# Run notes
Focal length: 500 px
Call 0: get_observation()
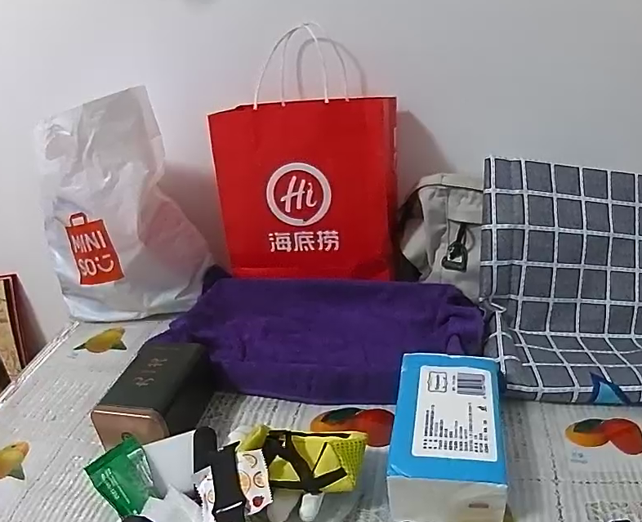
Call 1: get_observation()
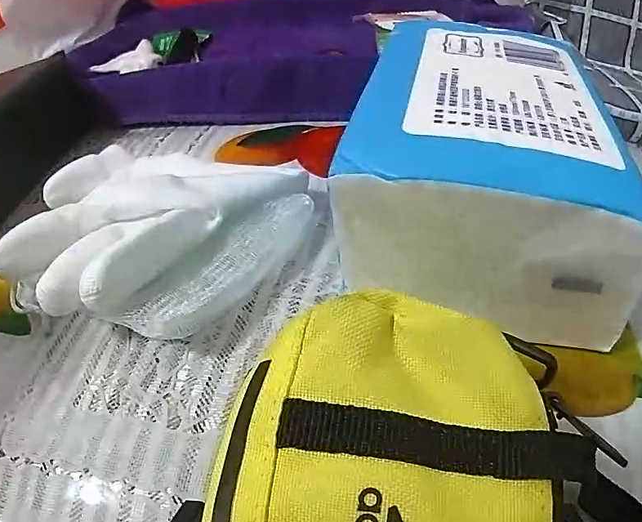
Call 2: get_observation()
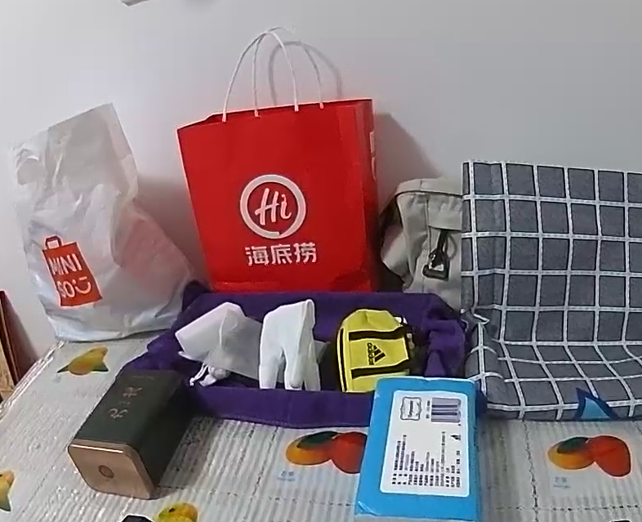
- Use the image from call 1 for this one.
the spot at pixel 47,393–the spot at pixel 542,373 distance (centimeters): 16.1
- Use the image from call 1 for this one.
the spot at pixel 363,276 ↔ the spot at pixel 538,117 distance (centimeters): 7.3
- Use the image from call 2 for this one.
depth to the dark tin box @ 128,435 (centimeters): 40.7
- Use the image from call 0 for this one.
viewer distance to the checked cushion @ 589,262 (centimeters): 55.3
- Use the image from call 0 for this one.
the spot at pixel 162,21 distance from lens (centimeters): 71.6
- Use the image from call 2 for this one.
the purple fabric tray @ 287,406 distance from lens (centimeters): 47.7
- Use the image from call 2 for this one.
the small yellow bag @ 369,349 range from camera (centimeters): 51.6
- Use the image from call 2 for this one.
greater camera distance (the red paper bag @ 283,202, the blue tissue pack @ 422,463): red paper bag
